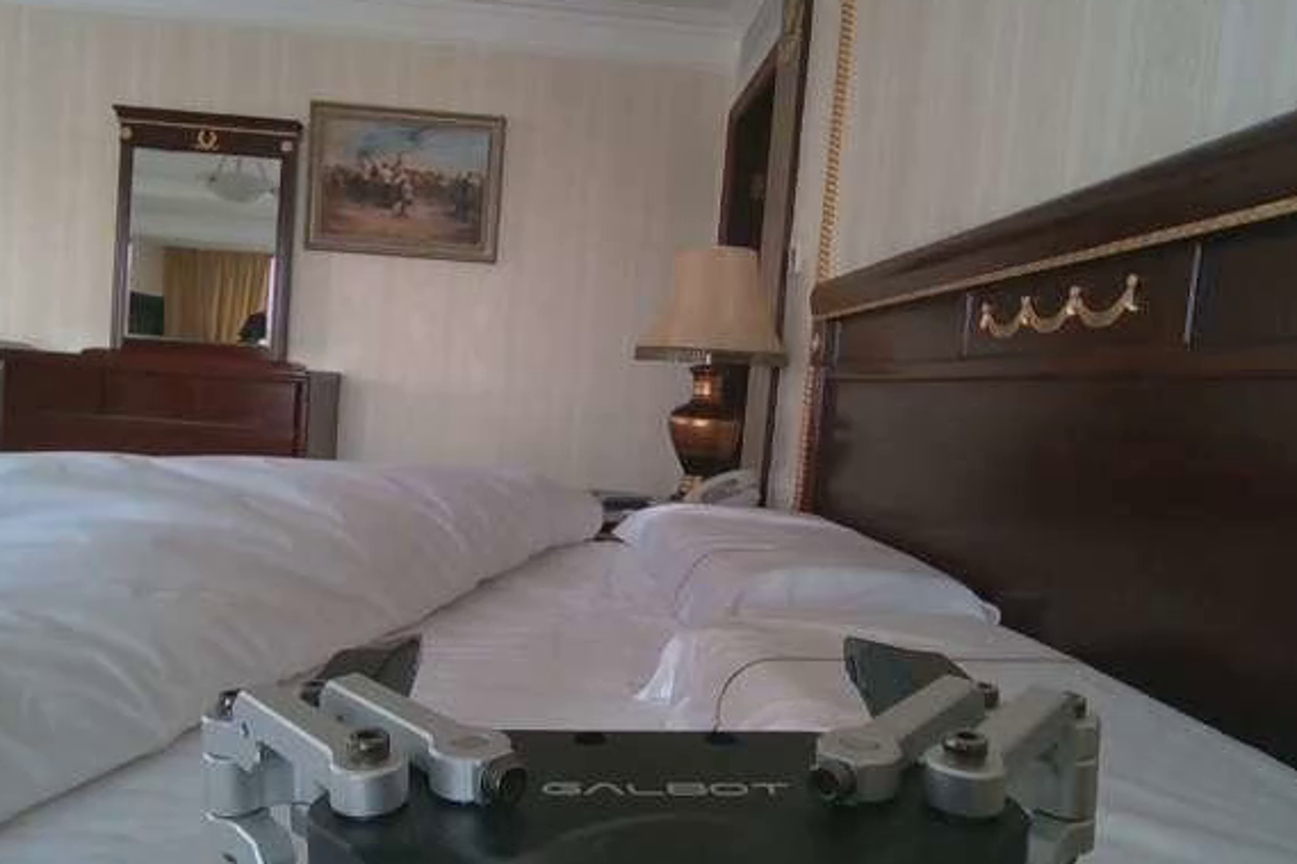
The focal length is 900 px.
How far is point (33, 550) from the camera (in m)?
0.717
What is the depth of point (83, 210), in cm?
367.2
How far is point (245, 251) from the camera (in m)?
3.682
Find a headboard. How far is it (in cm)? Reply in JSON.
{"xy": [1074, 395], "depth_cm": 106.9}
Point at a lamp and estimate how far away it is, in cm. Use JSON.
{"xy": [716, 322], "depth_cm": 241.2}
